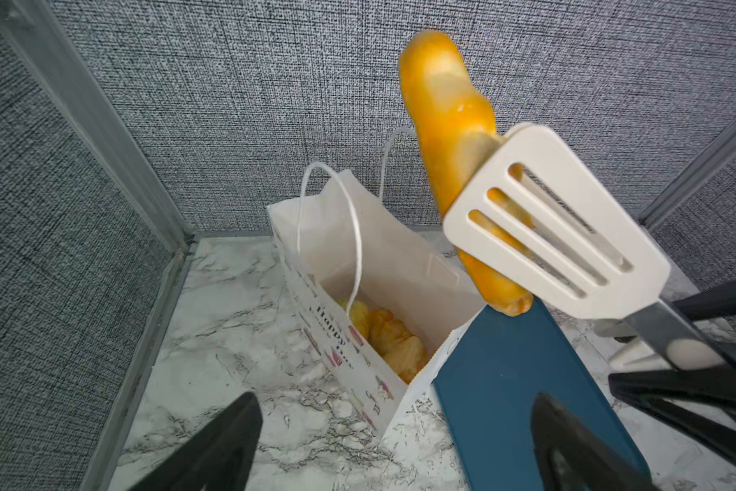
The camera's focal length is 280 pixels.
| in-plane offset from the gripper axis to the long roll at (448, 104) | Right: 2.5 centimetres, then up: 8.7 centimetres |
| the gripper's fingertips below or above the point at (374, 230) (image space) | Below |
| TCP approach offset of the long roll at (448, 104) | 6.8 centimetres |
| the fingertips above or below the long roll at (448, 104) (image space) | Below |
